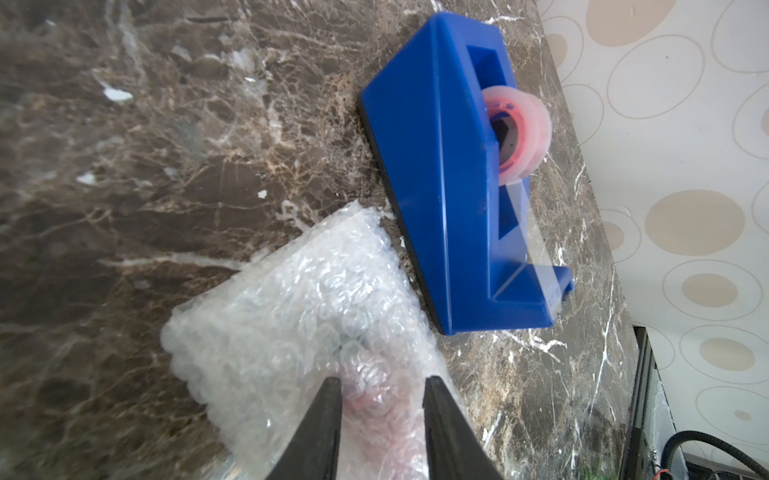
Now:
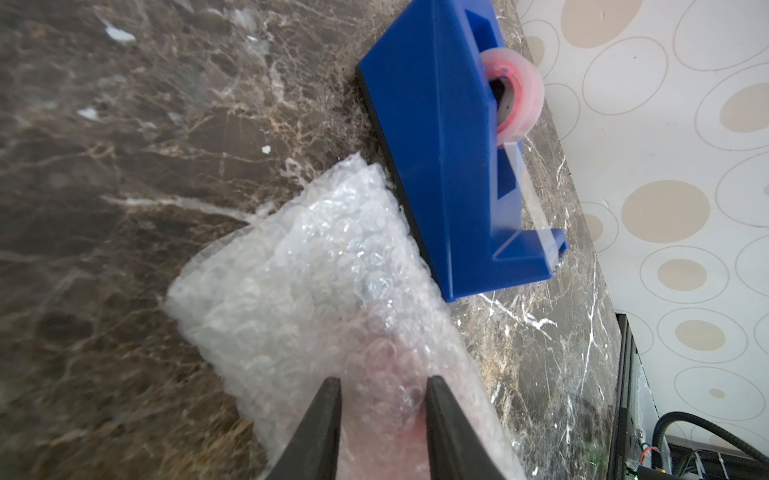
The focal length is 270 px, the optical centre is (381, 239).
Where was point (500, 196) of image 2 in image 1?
[501, 235]
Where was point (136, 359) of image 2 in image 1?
[131, 417]
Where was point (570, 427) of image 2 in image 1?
[575, 452]
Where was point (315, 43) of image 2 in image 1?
[315, 75]
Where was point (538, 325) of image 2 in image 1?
[546, 348]
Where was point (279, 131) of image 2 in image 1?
[276, 173]
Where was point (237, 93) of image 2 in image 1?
[234, 139]
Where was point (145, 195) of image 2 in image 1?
[141, 254]
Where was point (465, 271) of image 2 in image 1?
[464, 308]
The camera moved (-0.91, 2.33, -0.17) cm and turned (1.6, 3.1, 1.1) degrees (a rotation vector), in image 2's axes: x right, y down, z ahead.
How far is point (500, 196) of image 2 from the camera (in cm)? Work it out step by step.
In image 1: (501, 235)
Lens distortion: small
Corrected for the turn = (501, 235) rotated by (-1.6, -3.1, -1.1) degrees = (484, 240)
Disparity in y = 240 - 196 = 44 px
Pixels from centre = 240 - 239 = 1 px
Depth = (focal length × move down - pixels from centre × move ahead) / disparity = (270 × 2.33 - 1 × (-0.17)) / 44 = (629.1 - (-0.17)) / 44 = 629.27 / 44 = 14.3 cm
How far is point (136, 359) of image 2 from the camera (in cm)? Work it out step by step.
In image 1: (131, 417)
Lens distortion: small, but non-square pixels can throw off triangulation
Depth by eye ≈ 8.2 cm
